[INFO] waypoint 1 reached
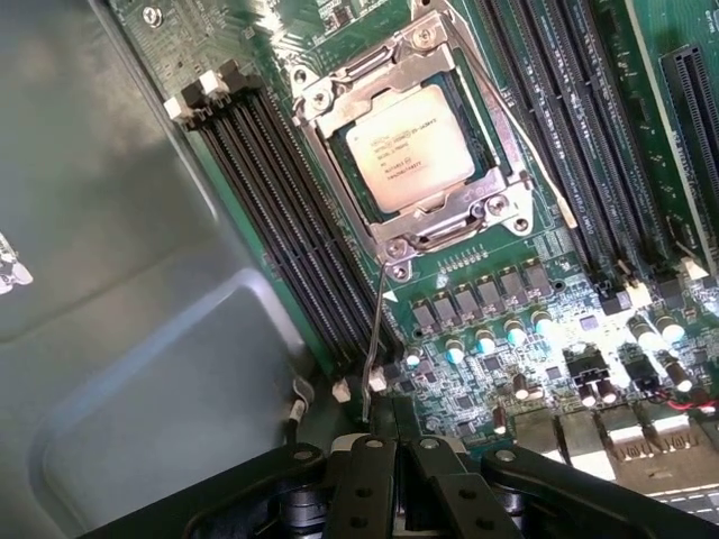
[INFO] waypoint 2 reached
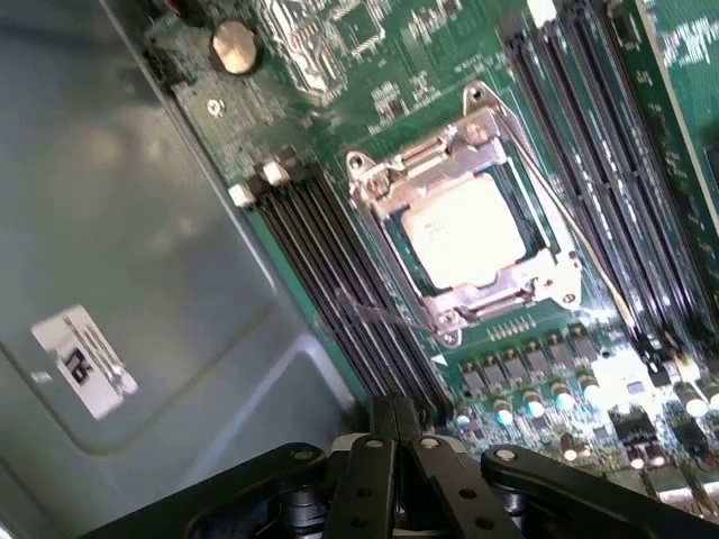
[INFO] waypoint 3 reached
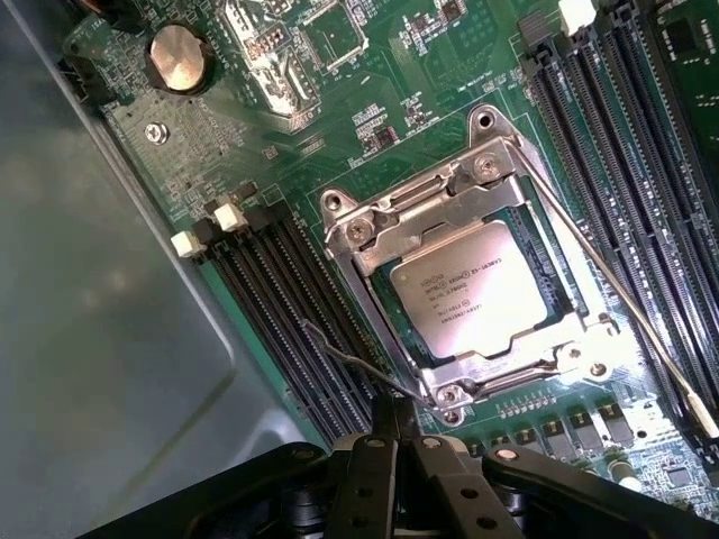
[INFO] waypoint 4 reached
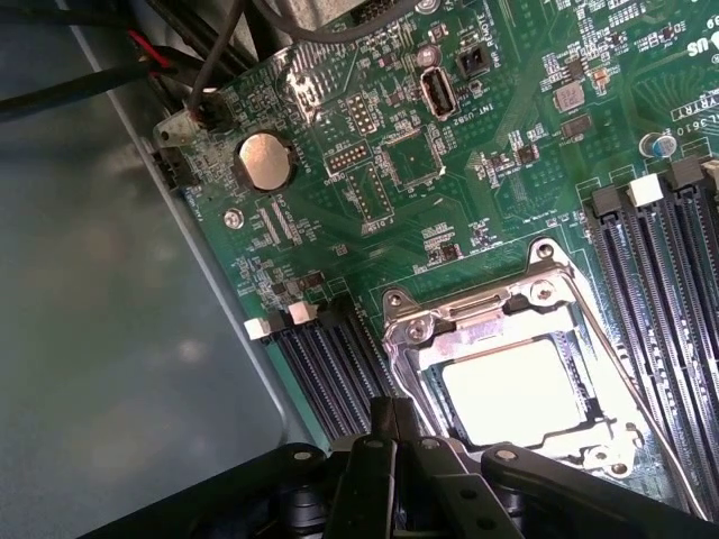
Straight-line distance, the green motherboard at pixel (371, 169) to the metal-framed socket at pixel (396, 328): 6.0 centimeters.
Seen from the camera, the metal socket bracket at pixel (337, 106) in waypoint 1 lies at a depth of 17.6 centimeters.
